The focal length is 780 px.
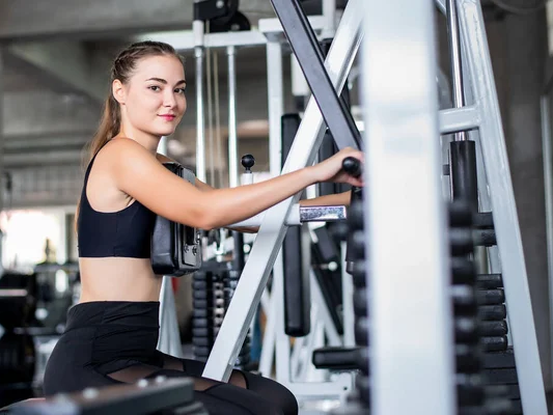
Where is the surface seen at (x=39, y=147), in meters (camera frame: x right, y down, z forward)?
(-3.71, -0.93, 12.19)

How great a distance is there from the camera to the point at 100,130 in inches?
68.2

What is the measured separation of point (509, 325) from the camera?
1.39 metres

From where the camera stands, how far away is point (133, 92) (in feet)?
5.25

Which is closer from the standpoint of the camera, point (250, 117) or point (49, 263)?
point (49, 263)

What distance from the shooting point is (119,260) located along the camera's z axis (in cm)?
150

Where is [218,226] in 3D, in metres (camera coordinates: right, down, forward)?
(-0.10, 0.03, 1.38)

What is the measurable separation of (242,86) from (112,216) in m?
8.47

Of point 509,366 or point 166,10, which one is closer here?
point 509,366

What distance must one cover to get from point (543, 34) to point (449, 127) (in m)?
4.49

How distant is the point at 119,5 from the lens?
636 centimetres

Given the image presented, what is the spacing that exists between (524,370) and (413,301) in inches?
24.5

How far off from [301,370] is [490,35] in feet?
10.7

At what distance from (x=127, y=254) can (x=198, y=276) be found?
1.06 m

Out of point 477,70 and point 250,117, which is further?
point 250,117

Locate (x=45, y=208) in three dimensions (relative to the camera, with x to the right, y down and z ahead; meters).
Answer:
(-4.35, 0.01, 14.65)

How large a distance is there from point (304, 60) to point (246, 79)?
855cm

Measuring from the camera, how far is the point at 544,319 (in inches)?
214

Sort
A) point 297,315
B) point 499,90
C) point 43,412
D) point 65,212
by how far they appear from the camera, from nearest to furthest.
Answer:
1. point 43,412
2. point 297,315
3. point 499,90
4. point 65,212

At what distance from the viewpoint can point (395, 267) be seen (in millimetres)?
876

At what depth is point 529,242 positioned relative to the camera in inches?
219

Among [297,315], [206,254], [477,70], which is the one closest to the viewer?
[477,70]

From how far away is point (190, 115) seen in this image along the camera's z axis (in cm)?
1003
